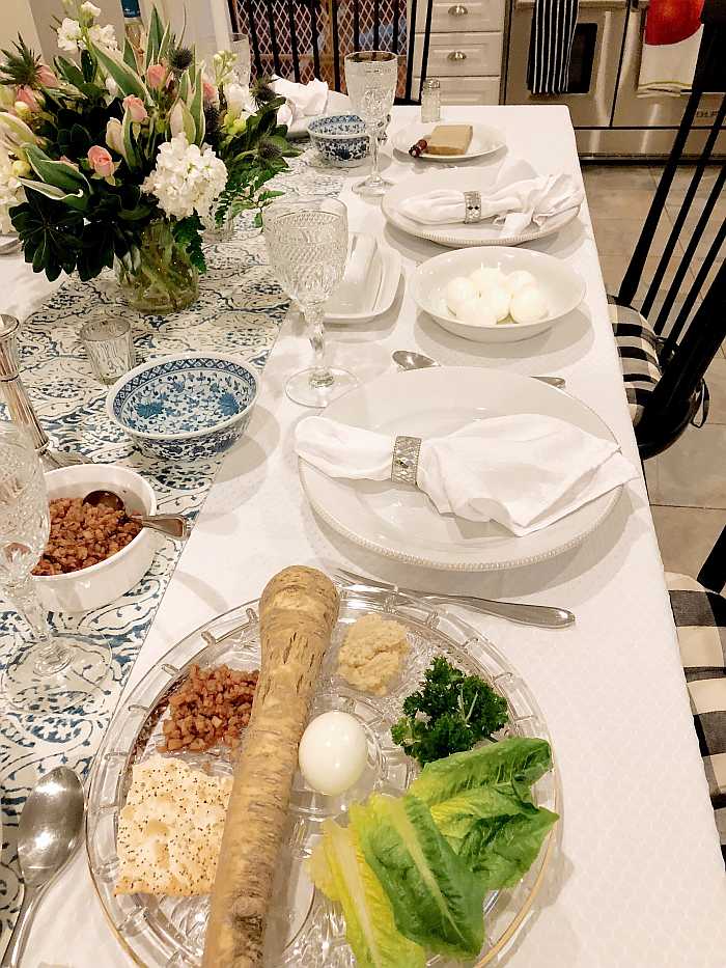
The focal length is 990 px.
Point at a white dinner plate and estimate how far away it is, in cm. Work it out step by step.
Position in the image: (411, 506)
Opposite edges: (302, 475), (619, 488)
Span in pixels = √((619 − 302)² + (488 − 475)²) = 317 px
Physical span ≈ 27.3 cm
Depth = focal length × physical span ÷ span in pixels = 990 × 27.3 ÷ 317 = 85.3 cm
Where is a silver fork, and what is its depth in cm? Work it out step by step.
Position in the image: (472, 602)
Opposite edges: (335, 575), (574, 623)
Span in pixels = √((574 − 335)² + (623 − 575)²) = 244 px
Physical span ≈ 19.0 cm
Depth = focal length × physical span ÷ span in pixels = 990 × 19.0 ÷ 244 = 77.1 cm
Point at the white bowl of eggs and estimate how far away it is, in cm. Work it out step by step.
Position in the image: (497, 292)
Opposite edges: (414, 289), (584, 294)
Span in pixels = √((584 − 414)² + (294 − 289)²) = 170 px
Physical span ≈ 18.7 cm
Depth = focal length × physical span ÷ span in pixels = 990 × 18.7 ÷ 170 = 108.9 cm
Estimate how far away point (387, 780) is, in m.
0.675
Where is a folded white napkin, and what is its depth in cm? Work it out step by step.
Position in the image: (482, 466)
Opposite edges: (299, 450), (635, 475)
Span in pixels = √((635 − 299)² + (475 − 450)²) = 337 px
Physical span ≈ 28.1 cm
Depth = focal length × physical span ÷ span in pixels = 990 × 28.1 ÷ 337 = 82.5 cm
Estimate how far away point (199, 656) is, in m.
0.733
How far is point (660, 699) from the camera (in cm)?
72.6
